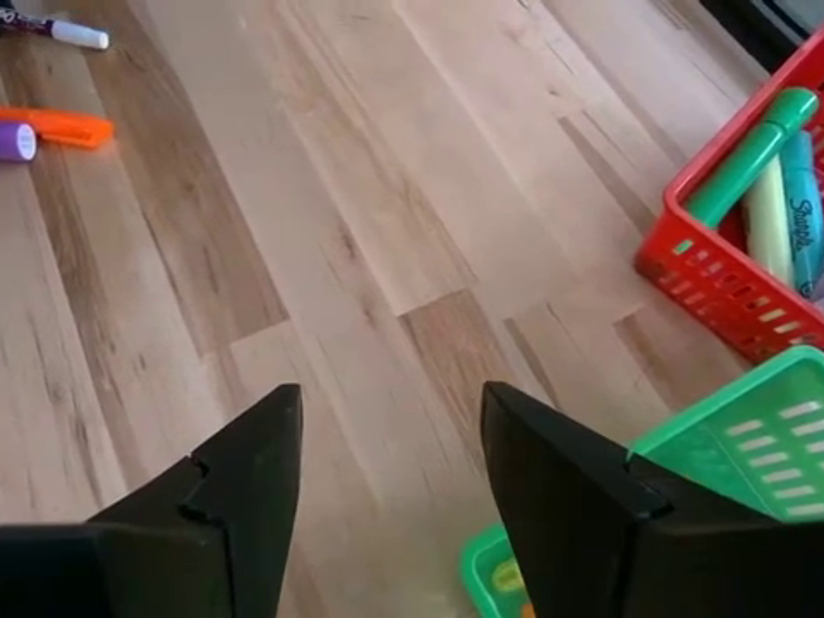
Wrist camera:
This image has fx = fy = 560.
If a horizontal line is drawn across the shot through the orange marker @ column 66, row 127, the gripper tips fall below it.
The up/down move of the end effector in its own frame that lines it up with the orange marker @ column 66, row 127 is 4.3 cm up.
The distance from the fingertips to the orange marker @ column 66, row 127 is 24.9 cm.
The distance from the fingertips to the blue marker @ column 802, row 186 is 27.7 cm.
